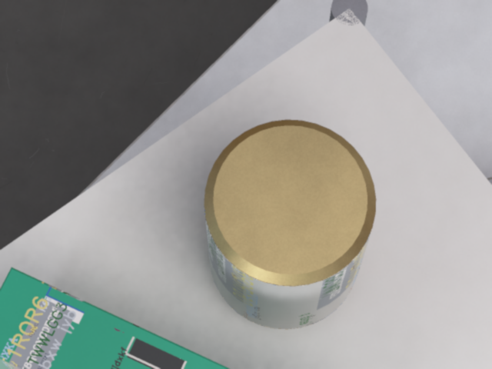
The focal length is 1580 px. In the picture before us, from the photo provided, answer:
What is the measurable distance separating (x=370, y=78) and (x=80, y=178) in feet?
3.93

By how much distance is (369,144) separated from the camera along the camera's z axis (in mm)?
798

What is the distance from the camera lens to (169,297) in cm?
77.7

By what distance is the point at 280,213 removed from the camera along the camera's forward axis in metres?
0.67

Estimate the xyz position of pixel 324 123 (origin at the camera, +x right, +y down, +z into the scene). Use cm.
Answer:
(3.9, -3.1, 80.1)

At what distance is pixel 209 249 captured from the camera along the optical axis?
724mm

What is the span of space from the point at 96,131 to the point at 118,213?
3.976 ft

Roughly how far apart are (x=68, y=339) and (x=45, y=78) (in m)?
1.36

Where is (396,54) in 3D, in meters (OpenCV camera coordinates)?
(0.117, -0.101, 1.229)

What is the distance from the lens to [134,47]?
2021 millimetres

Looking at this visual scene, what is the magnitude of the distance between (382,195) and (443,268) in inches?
1.87

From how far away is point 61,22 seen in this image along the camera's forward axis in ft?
6.66

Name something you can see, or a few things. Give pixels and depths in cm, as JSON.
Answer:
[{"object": "can", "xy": [287, 222], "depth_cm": 67.3}]

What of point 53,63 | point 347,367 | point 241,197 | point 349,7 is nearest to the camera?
point 241,197

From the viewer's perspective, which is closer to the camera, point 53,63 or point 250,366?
point 250,366

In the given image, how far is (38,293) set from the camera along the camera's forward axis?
68.6cm

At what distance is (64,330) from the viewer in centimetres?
68.1

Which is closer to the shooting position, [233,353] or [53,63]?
[233,353]
